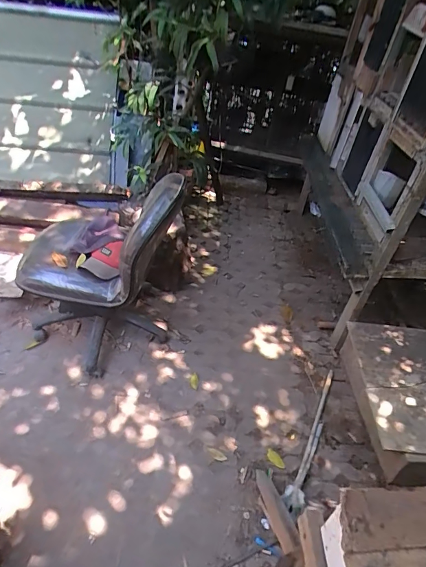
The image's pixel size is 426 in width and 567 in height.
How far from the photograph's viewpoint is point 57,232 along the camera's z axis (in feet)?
5.516

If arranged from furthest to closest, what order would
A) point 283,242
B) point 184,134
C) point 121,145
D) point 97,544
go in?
point 283,242 > point 121,145 > point 184,134 > point 97,544

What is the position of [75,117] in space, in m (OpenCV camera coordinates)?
(-0.793, -0.960, 2.265)

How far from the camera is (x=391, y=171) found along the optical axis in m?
1.556

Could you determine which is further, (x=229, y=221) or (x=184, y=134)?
(x=229, y=221)

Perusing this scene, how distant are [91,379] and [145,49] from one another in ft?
6.855

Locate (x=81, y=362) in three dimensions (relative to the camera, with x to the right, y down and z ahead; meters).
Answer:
(-0.560, 0.335, 1.666)

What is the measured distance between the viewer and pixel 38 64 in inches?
88.14

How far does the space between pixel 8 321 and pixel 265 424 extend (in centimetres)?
122.7

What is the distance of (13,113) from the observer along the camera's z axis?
7.345ft

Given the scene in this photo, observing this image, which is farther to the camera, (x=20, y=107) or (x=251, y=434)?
(x=20, y=107)

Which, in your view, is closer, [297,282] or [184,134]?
[184,134]

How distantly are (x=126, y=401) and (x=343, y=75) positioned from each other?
1948 millimetres

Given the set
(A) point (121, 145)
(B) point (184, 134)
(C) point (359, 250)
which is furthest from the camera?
(A) point (121, 145)

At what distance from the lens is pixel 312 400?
5.361 ft

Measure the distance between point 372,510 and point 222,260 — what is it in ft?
5.926

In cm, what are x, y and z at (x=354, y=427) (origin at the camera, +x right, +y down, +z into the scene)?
(56.3, 57.4, 156.1)

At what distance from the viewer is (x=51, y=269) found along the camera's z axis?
58.00 inches

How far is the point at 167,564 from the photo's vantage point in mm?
1148

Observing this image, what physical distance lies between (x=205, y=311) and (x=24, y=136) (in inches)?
57.67

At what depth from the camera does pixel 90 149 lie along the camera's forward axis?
2.285 m

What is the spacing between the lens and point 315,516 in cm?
71.0

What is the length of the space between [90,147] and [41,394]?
4.713ft
